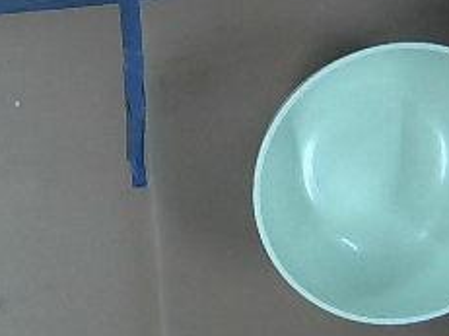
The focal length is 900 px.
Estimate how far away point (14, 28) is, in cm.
45.3
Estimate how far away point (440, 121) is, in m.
0.448
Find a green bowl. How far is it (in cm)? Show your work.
Position in the image: (401, 164)
Endpoints: (399, 43), (399, 323)
Size in pixels = 323 - 43 = 280 px
Physical size: about 13.2 cm
Distance = focal length * physical size / size in pixels = 900 * 13.2 / 280 = 42.4 cm
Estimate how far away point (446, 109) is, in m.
0.443
